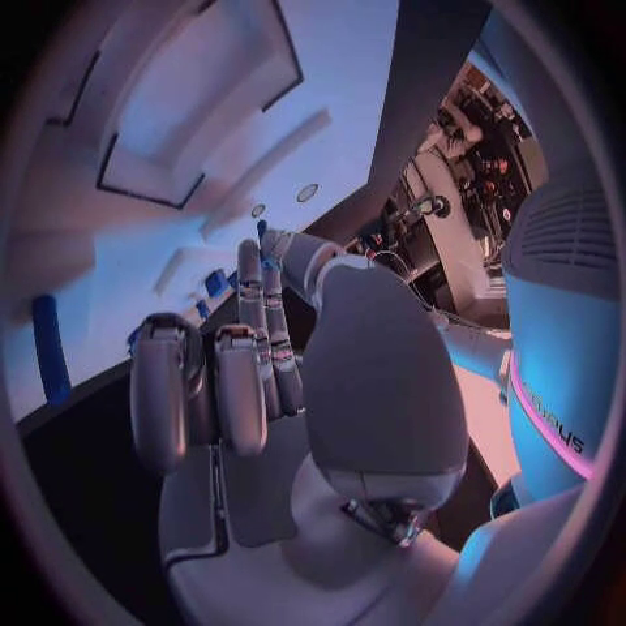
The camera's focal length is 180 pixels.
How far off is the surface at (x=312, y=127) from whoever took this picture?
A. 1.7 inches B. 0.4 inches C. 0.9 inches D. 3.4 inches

D

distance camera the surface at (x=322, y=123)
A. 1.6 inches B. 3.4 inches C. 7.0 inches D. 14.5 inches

B

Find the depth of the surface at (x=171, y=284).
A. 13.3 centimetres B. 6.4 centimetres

A

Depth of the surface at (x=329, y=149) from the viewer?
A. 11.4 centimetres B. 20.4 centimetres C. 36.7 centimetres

A

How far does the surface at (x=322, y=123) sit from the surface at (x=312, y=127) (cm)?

0.8 centimetres.

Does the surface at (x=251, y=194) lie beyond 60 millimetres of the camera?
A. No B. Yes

B

